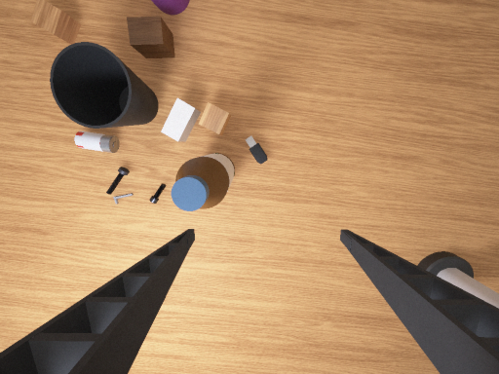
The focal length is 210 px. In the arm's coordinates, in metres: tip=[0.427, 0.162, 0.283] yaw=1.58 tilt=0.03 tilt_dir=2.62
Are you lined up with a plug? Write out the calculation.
Plug: at (256, 150)
Going straight down, the gripper lands at: (256, 182)
Gap right in the picture ≈ -0.001 m
Gap up in the picture ≈ 0.053 m
Picture right, in the arm's axes = (cos(yaw), sin(yaw)) = (cos(1.58), sin(1.58)) = (-0.009, 1.000)
Picture up, in the arm's axes = (-sin(yaw), cos(yaw)) = (-1.000, -0.009)
Move = gap right × picture right + gap up × picture up = -0.001 × (-0.009, 1.000) + 0.053 × (-1.000, -0.009) = (-0.053, -0.001) m
Target = tip + move = (0.427, 0.162) + (-0.053, -0.001) = (0.374, 0.161) m
Length of the move = √((-0.053)² + (-0.001)²) = 0.053 m
Lined up (within 0.02 m)? 0.053 ≥ 0.02, so no
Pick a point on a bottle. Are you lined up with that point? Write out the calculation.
Bottle: at (196, 188)
Going straight down, the gripper lands at: (256, 182)
Gap right in the picture ≈ -0.057 m
Gap up in the picture ≈ 0.026 m (as if seen from straight overhead; perspective puts the point's pixel below the landing spot)
Picture right, in the arm's axes = (cos(yaw), sin(yaw)) = (cos(1.58), sin(1.58)) = (-0.009, 1.000)
Picture up, in the arm's axes = (-sin(yaw), cos(yaw)) = (-1.000, -0.009)
Move = gap right × picture right + gap up × picture up = -0.057 × (-0.009, 1.000) + 0.026 × (-1.000, -0.009) = (-0.025, -0.057) m
Target = tip + move = (0.427, 0.162) + (-0.025, -0.057) = (0.402, 0.105) m
Length of the move = √((-0.025)² + (-0.057)²) = 0.062 m
Lined up (within 0.02 m)? 0.062 ≥ 0.02, so no
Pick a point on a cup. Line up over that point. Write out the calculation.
Cup: at (99, 89)
Going straight down, the gripper lands at: (256, 182)
Gap right in the picture ≈ -0.211 m
Gap up in the picture ≈ 0.135 m
Picture right, in the arm's axes = (cos(yaw), sin(yaw)) = (cos(1.58), sin(1.58)) = (-0.009, 1.000)
Picture up, in the arm's axes = (-sin(yaw), cos(yaw)) = (-1.000, -0.009)
Move = gap right × picture right + gap up × picture up = -0.211 × (-0.009, 1.000) + 0.135 × (-1.000, -0.009) = (-0.133, -0.212) m
Target = tip + move = (0.427, 0.162) + (-0.133, -0.212) = (0.294, -0.050) m
Length of the move = √((-0.133)² + (-0.212)²) = 0.250 m
Lined up before moving (within 0.02 m)? 0.250 ≥ 0.02, so no
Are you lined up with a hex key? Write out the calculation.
Hex key: at (122, 196)
Going straight down, the gripper lands at: (256, 182)
Gap right in the picture ≈ -0.221 m
Gap up in the picture ≈ -0.021 m
Picture right, in the arm's axes = (cos(yaw), sin(yaw)) = (cos(1.58), sin(1.58)) = (-0.009, 1.000)
Picture up, in the arm's axes = (-sin(yaw), cos(yaw)) = (-1.000, -0.009)
Move = gap right × picture right + gap up × picture up = -0.221 × (-0.009, 1.000) + (-0.021) × (-1.000, -0.009) = (0.023, -0.221) m
Target = tip + move = (0.427, 0.162) + (0.023, -0.221) = (0.450, -0.059) m
Length of the move = √(0.023² + (-0.221)²) = 0.222 m
Lined up (within 0.02 m)? 0.222 ≥ 0.02, so no
